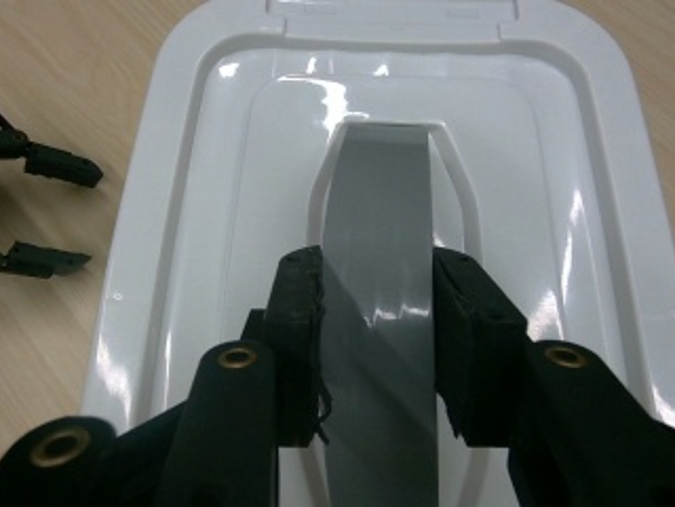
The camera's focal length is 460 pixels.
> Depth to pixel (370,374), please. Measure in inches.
about 3.3 inches
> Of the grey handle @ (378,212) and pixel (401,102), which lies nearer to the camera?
the grey handle @ (378,212)
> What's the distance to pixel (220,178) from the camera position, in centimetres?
about 15.1 centimetres
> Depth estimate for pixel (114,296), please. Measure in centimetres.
about 12.6 centimetres
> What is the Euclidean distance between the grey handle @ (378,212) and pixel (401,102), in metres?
about 0.086 metres
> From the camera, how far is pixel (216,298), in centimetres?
about 13.4 centimetres
